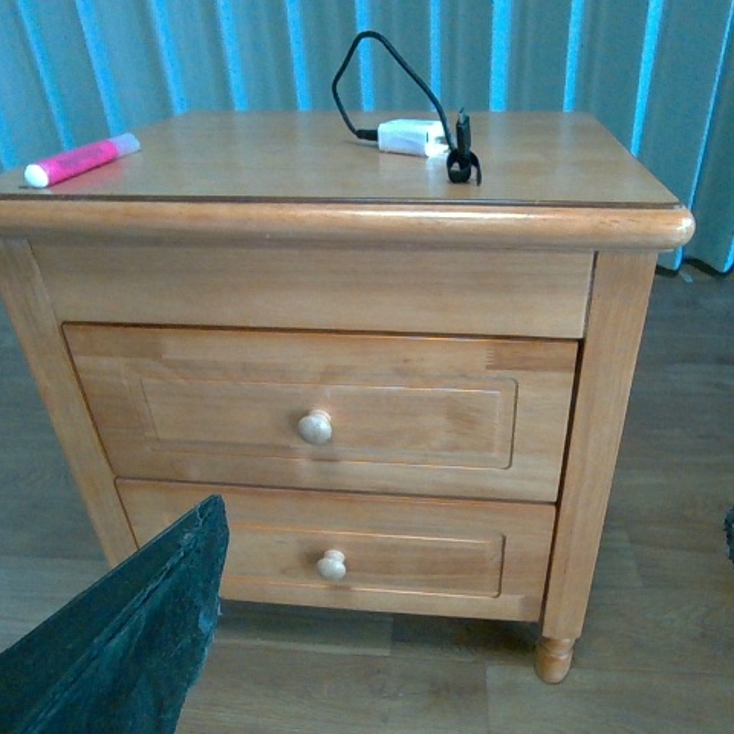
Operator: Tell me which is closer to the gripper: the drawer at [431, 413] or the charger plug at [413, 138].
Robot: The drawer, it's closer.
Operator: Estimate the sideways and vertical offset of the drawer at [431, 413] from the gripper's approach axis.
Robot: The gripper should go 0.2 cm right and 18.0 cm down.
